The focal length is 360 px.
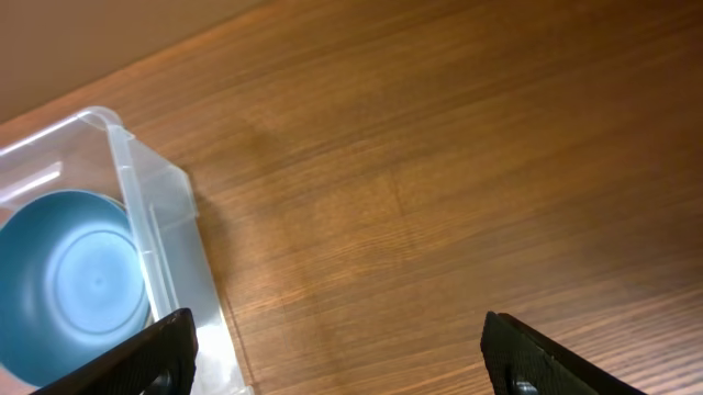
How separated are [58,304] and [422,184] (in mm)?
442

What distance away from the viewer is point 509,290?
1.196 feet

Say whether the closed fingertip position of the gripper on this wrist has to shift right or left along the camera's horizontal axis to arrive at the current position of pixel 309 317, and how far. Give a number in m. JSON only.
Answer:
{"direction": "left", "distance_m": 0.042}

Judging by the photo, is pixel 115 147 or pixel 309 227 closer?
pixel 115 147

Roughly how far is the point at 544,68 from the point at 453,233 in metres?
0.221

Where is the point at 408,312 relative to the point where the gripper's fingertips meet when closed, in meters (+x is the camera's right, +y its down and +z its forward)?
(0.063, 0.087, 0.280)

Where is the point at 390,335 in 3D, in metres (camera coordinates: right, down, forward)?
(0.044, 0.145, 0.372)

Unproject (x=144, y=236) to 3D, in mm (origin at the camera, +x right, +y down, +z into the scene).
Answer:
(-170, 33, 295)

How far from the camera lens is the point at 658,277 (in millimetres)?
347

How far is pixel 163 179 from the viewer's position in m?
0.381

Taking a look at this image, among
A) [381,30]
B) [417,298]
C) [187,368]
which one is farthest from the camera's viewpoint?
[381,30]

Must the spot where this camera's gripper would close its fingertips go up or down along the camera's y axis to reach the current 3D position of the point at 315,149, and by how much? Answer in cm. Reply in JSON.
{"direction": "up", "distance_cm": 9.1}

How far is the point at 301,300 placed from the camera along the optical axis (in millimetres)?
394

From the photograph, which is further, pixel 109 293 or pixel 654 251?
pixel 109 293

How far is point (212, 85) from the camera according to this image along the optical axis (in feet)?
1.547

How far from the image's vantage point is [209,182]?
1.449 ft

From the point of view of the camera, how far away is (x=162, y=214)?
0.341 m

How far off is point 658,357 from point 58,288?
63.7 centimetres

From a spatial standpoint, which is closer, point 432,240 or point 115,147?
point 115,147

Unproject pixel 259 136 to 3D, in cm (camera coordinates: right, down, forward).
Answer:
(-11.0, -7.5, 44.5)

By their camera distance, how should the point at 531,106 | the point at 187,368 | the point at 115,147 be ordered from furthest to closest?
1. the point at 531,106
2. the point at 115,147
3. the point at 187,368

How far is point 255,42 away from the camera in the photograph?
476mm

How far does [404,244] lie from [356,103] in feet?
0.587

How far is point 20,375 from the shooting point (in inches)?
14.05

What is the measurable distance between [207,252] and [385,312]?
0.715 feet

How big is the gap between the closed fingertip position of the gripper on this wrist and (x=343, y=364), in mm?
312

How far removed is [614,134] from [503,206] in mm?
144
